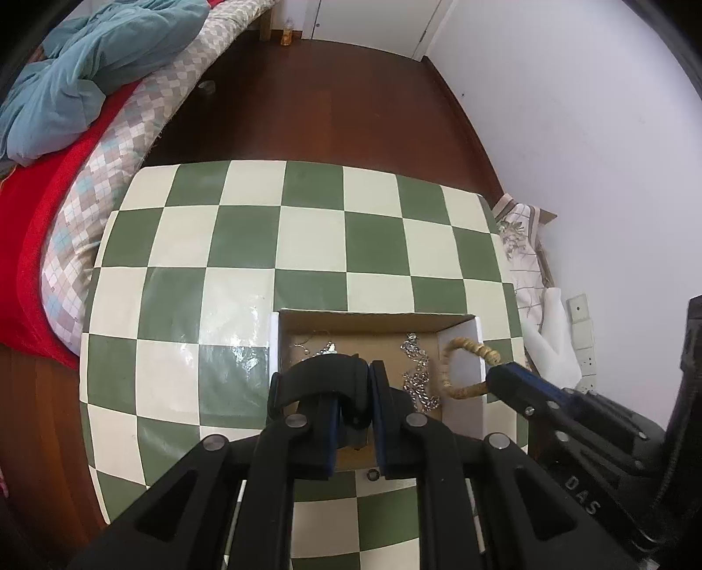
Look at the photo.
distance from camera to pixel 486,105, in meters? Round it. I'd estimate 1.00 meters.
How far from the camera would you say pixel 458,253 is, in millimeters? About 341 millimeters from the camera.
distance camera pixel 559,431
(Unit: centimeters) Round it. The camera is 8 centimeters from pixel 559,431.
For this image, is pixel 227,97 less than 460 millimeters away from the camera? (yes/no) no
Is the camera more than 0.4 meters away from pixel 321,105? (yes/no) yes
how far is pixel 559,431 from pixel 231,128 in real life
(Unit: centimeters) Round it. Estimated: 122 centimeters.
